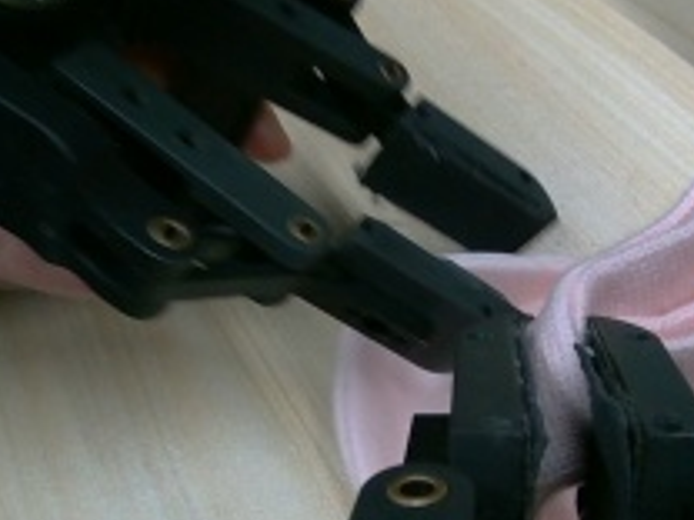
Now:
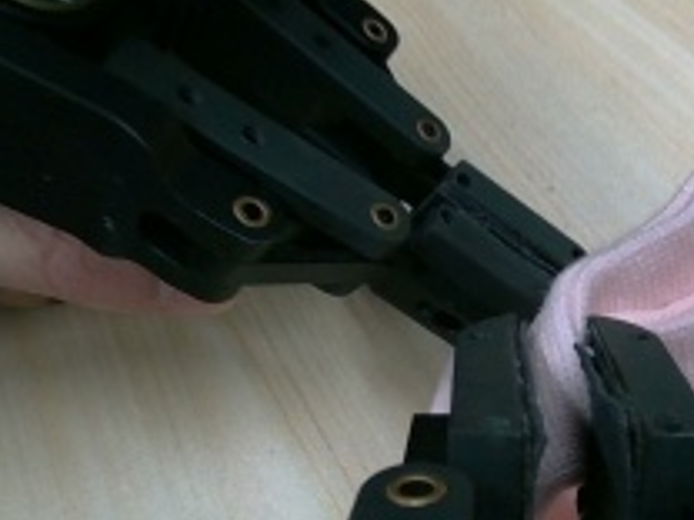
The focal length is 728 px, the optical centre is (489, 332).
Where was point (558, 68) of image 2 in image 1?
[474, 52]
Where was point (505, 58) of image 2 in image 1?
[428, 45]
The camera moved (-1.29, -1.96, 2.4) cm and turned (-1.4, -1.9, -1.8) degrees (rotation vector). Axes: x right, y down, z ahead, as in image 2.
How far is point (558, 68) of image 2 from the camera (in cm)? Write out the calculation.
Same point in image 1: (474, 52)
Lens distortion: small
Corrected for the turn = (474, 52) rotated by (1.4, 1.9, 1.8) degrees = (507, 31)
Disparity in x = 507 − 558 = -51 px
Pixels from centre = 507 − 489 = 18 px
Depth = (focal length × move right − pixels from centre × move ahead) / disparity = (728 × (-1.29) − 18 × 2.4) / (-51) = (-939.12 − 43.2) / (-51) = -982.32 / (-51) = 19.3 cm
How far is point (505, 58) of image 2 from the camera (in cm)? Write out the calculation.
Same point in image 1: (428, 45)
Lens distortion: small
Corrected for the turn = (428, 45) rotated by (1.4, 1.9, 1.8) degrees = (461, 23)
Disparity in x = 461 − 505 = -44 px
Pixels from centre = 461 − 489 = -28 px
Depth = (focal length × move right − pixels from centre × move ahead) / disparity = (728 × (-1.29) − (-28) × 2.4) / (-44) = (-939.12 − (-67.2)) / (-44) = -871.92 / (-44) = 19.8 cm
